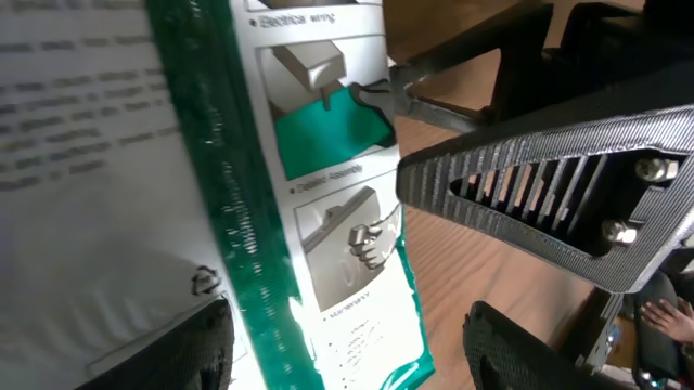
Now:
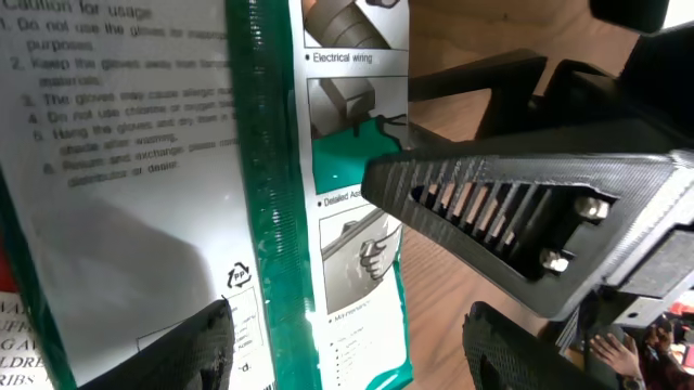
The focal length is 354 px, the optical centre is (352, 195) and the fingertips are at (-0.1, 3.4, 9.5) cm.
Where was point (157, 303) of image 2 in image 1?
[108, 320]
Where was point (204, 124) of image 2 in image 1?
[133, 112]
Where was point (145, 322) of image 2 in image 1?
[95, 345]
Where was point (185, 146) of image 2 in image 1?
[113, 141]
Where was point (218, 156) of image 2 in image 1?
[158, 148]
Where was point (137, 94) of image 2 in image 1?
[37, 84]
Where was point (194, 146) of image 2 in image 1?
[125, 140]
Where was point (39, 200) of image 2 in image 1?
out of view
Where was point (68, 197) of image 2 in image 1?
out of view
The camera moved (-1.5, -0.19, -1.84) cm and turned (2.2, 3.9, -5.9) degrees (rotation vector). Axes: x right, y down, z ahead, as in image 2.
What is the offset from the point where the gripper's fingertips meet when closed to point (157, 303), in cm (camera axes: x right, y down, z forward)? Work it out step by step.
In image 1: (108, 320)
Lens distortion: small
With the camera's turn undone = (108, 320) rotated by (-2.2, -3.9, 5.9) degrees = (54, 314)
Disparity in x = 54 - 157 = -103 px
Pixels from centre = 54 - 352 = -298 px
Depth = (focal length · move right - pixels from centre · move ahead) / disparity = (354 · (-1.5) - (-298) · (-1.84)) / (-103) = (-531 - 548.32) / (-103) = -1079.32 / (-103) = 10.5 cm
Right of the camera = (x - centre x) · depth / focal length = (157 - 352) · 10.5 / 354 = -5.8 cm
Down from the camera = (y - centre y) · depth / focal length = (303 - 195) · 10.5 / 354 = 3.2 cm
Offset = (right, down, depth) - fingertips = (-5.8, 3.2, 10.5) - (-0.1, 3.4, 9.5) = (-5.7, -0.2, 1.0) cm
Between the fingers? no
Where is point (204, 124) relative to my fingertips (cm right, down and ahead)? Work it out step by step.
In image 1: (133, 112)
Lens distortion: small
With the camera's turn undone = (133, 112) rotated by (-2.2, -3.9, 5.9) degrees = (110, 99)
Disparity in x = 110 - 204 = -94 px
Pixels from centre = 110 - 352 = -242 px
Depth = (focal length · move right - pixels from centre · move ahead) / disparity = (354 · (-1.5) - (-242) · (-1.84)) / (-94) = (-531 - 445.28) / (-94) = -976.28 / (-94) = 10.4 cm
Right of the camera = (x - centre x) · depth / focal length = (204 - 352) · 10.4 / 354 = -4.3 cm
Down from the camera = (y - centre y) · depth / focal length = (124 - 195) · 10.4 / 354 = -2.1 cm
Offset = (right, down, depth) - fingertips = (-4.3, -2.1, 10.4) - (-0.1, 3.4, 9.5) = (-4.2, -5.5, 0.9) cm
Between the fingers? no
